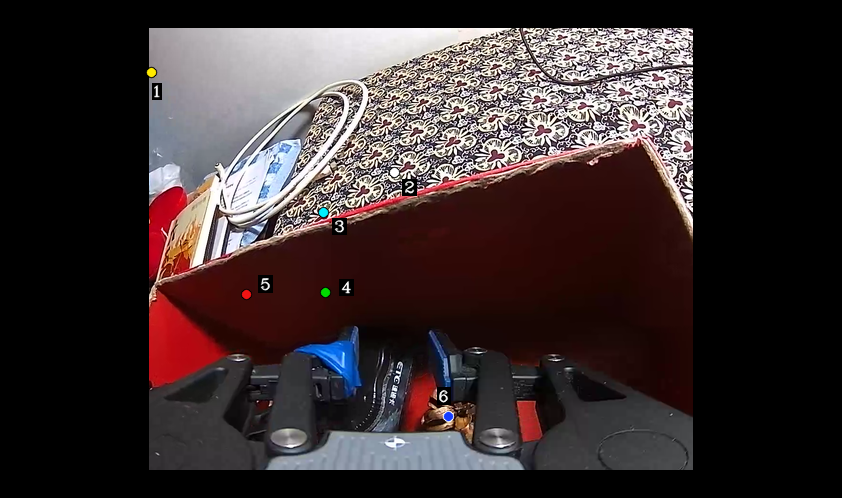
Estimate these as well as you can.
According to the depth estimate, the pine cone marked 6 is 6.2 inches from the camera.
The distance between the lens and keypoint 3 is 14.0 inches.
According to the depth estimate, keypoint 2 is 13.3 inches from the camera.
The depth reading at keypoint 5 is 7.7 inches.
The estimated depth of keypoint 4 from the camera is 7.5 inches.
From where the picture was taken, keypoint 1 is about 17.0 inches away.
